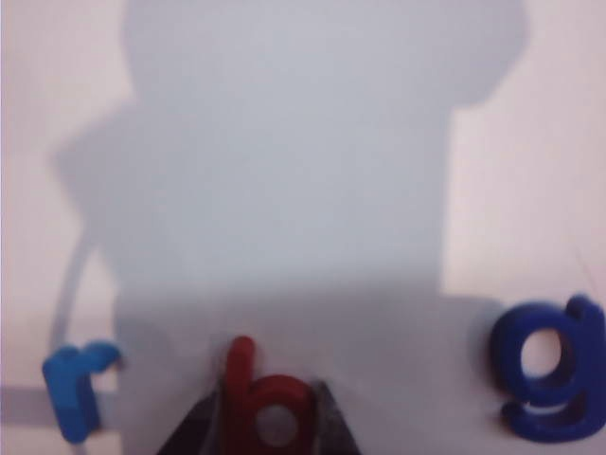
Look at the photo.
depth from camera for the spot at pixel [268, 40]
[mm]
Its depth is about 84 millimetres.
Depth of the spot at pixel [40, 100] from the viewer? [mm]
Looks like 89 millimetres.
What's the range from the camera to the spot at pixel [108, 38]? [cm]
Estimated at 8.5 centimetres.
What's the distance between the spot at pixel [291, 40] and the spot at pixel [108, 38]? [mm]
I'd say 36 millimetres.
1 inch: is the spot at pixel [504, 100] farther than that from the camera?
Yep.
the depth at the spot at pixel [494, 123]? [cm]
Its depth is about 8.5 centimetres.
